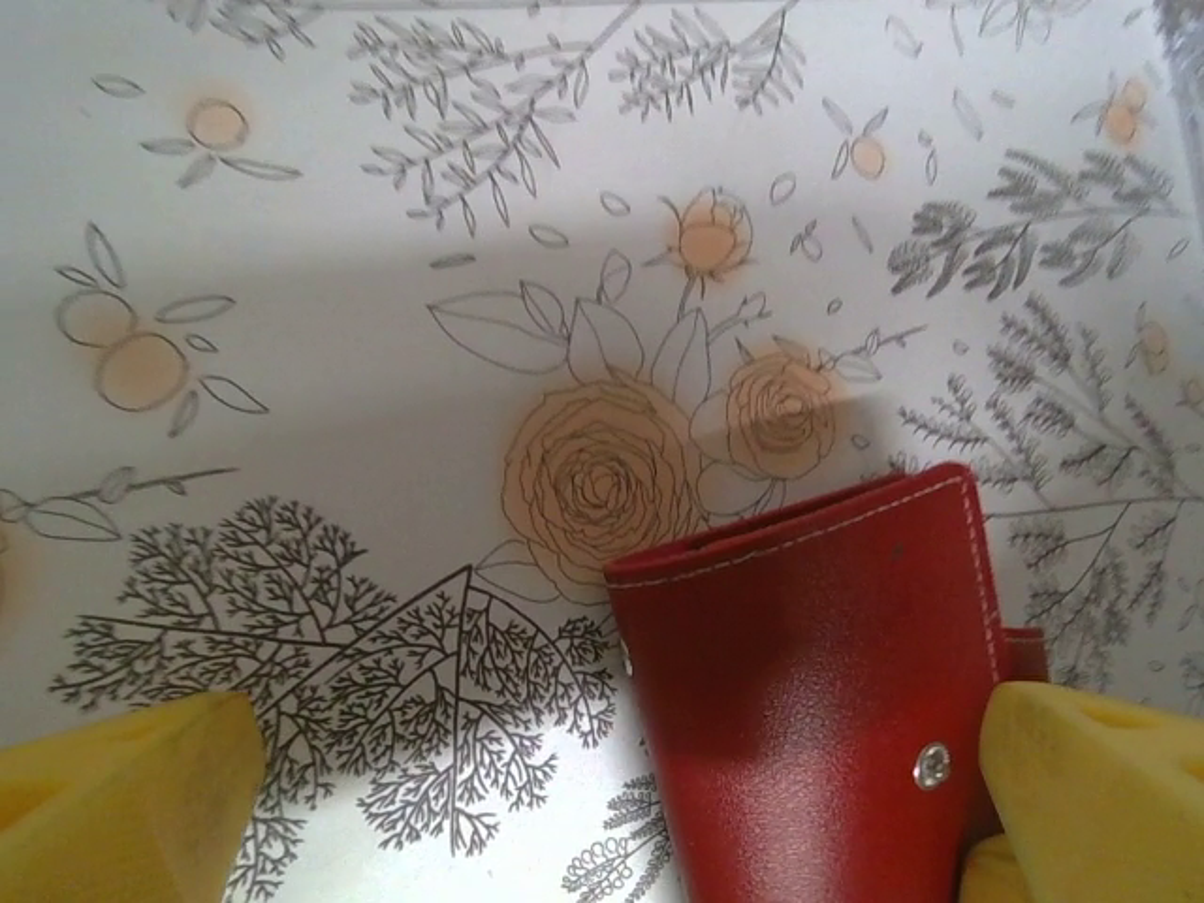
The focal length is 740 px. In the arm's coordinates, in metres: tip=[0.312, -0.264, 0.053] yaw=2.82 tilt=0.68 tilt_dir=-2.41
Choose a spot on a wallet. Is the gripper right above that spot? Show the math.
Wallet: at (821, 649)
Going straight down, the gripper lands at: (539, 672)
Offset right in the image: about 0.040 m
Offset up in the image: about 0.005 m
Image right, in the arm's axes = (cos(yaw), sin(yaw)) = (cos(2.82), sin(2.82)) = (-0.949, 0.316)
Image up, in the arm's axes = (-sin(yaw), cos(yaw)) = (-0.316, -0.949)
Move = offset right * image right + offset up * image up = 0.040 * (-0.949, 0.316) + 0.005 * (-0.316, -0.949) = (-0.040, 0.008) m
New position = tip + move = (0.312, -0.264) + (-0.040, 0.008) = (0.272, -0.256) m
Distance to move = sqrt((-0.040)^2 + 0.008^2) = 0.041 m
Lined up (within 0.02 m)? 0.041 >= 0.02, so no
